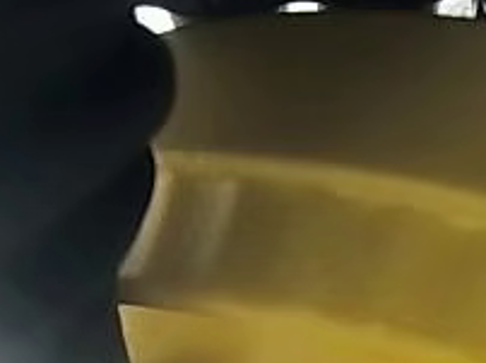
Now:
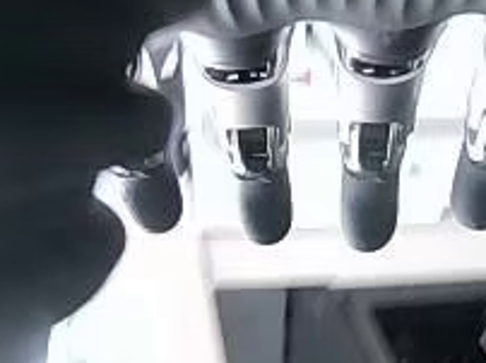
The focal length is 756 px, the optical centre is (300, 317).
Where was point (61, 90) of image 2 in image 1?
on the gripper
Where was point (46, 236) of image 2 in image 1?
on the gripper
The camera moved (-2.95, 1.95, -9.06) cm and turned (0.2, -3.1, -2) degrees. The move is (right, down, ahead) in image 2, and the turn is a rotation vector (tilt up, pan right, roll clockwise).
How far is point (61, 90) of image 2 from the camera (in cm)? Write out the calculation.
Match in image 1: it moves with the camera, so can't triangulate
Estimated depth: about 5.7 cm
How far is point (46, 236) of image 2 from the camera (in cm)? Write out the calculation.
Match in image 1: it moves with the camera, so can't triangulate
Estimated depth: about 6.2 cm
